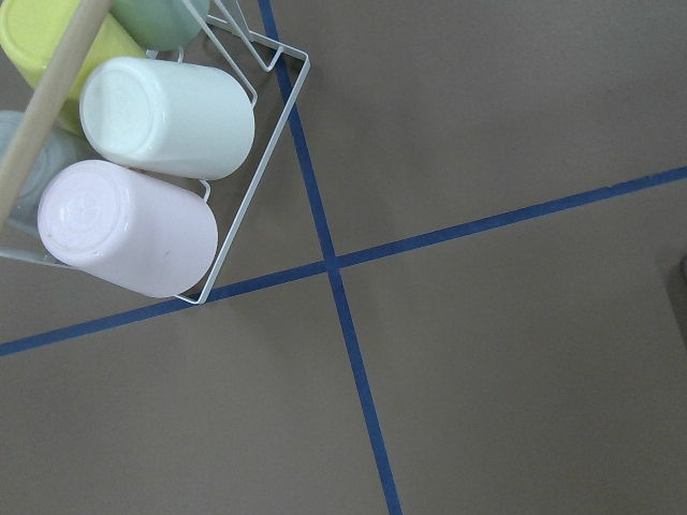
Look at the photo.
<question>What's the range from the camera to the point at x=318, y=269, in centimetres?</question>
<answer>40.7</answer>
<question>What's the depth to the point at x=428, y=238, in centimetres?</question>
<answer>40.5</answer>
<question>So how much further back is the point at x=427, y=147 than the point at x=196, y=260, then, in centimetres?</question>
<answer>10.4</answer>
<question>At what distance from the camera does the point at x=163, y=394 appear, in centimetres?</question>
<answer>40.3</answer>
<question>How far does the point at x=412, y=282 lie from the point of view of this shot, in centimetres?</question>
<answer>40.2</answer>
